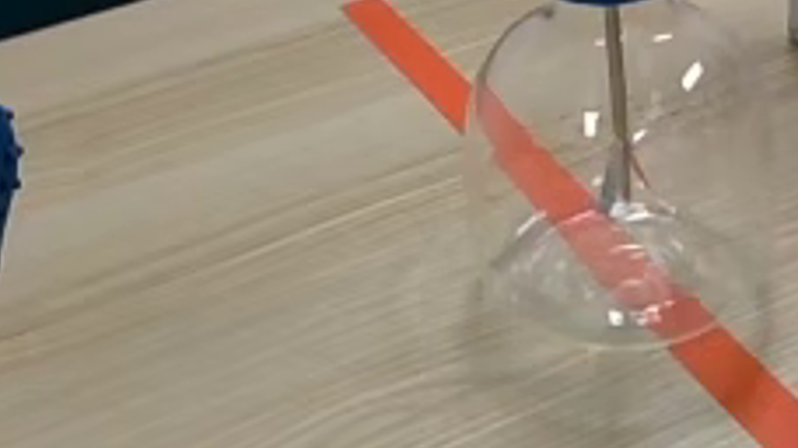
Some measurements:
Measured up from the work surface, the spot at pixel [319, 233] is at zero inches.
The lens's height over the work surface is eleven inches.
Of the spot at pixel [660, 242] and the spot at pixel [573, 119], the spot at pixel [573, 119] is higher.
